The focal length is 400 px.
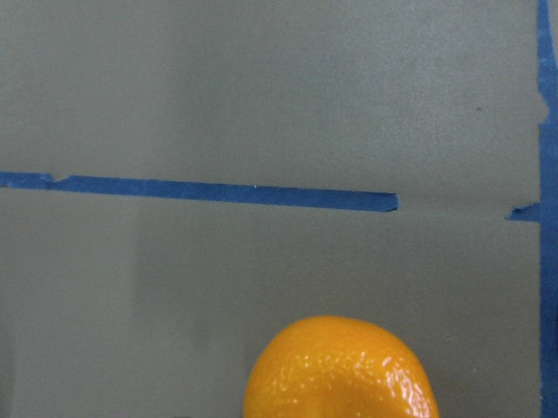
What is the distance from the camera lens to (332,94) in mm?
219

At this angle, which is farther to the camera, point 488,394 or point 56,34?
point 56,34

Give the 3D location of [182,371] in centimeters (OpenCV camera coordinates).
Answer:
(-5.0, 8.4, 20.6)

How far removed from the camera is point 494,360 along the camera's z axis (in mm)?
188

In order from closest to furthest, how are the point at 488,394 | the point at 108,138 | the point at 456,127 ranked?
the point at 488,394 < the point at 456,127 < the point at 108,138

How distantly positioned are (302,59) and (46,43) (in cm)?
16.1

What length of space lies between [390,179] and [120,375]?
0.173 meters

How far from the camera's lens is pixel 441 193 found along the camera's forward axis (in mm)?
203

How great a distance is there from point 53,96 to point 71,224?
81 millimetres

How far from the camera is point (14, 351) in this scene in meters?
0.220

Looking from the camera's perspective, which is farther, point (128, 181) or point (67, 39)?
point (67, 39)

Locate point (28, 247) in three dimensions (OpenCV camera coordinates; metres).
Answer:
(-0.143, 0.023, 0.229)

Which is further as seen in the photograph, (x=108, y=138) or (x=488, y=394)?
(x=108, y=138)

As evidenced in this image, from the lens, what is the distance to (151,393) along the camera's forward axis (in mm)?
207

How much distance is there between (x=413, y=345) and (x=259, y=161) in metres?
0.121

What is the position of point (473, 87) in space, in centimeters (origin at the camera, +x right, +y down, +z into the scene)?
(10.1, -6.3, 20.9)

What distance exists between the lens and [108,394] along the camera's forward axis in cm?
20.9

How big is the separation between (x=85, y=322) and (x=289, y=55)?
185mm

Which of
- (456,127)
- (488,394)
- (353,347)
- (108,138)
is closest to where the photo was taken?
(353,347)

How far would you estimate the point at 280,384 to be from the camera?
15.8 centimetres

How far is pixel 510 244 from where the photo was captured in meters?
0.195

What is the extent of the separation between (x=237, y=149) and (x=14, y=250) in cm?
14.1

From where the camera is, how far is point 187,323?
21.0 cm
